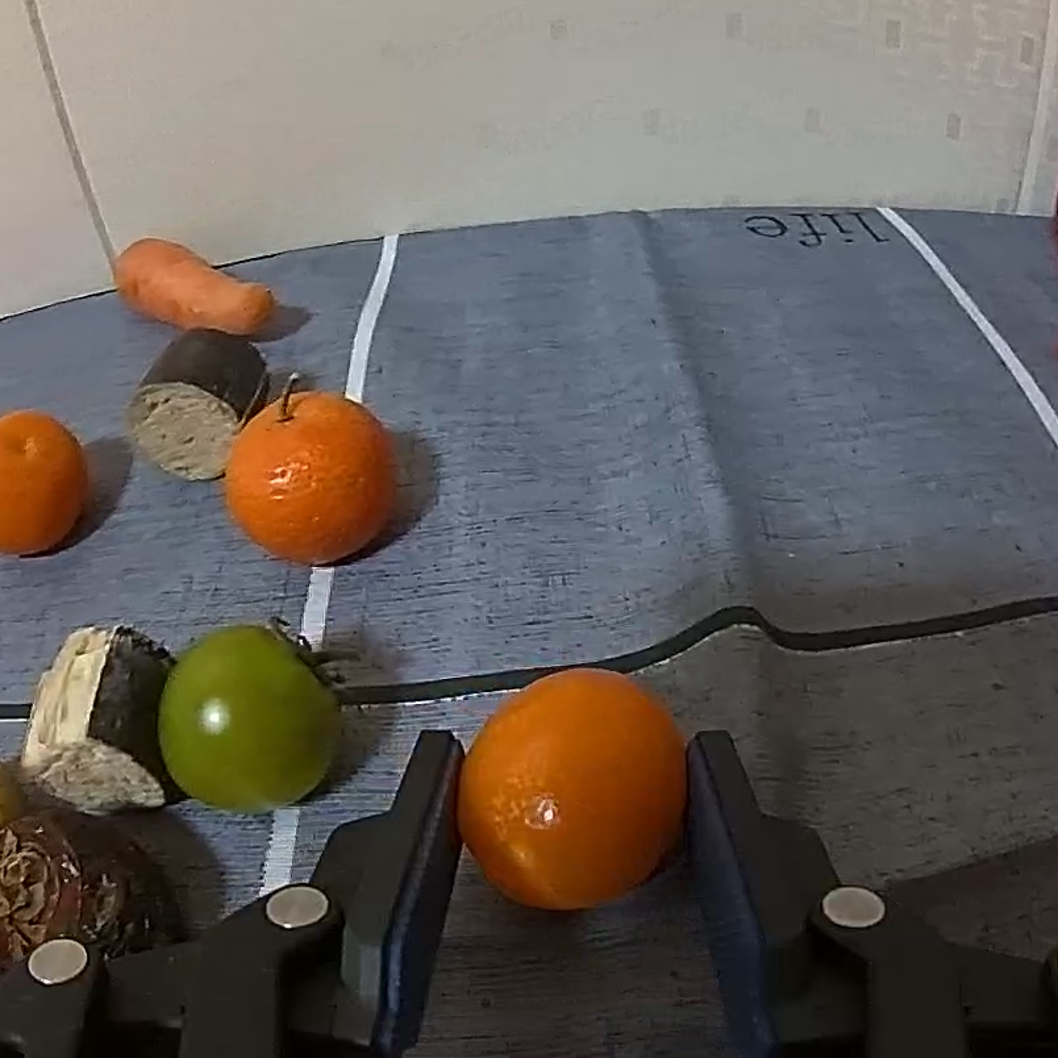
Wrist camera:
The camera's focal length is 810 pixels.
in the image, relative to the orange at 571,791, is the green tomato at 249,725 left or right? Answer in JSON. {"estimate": "left"}
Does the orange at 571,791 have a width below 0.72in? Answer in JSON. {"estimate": false}
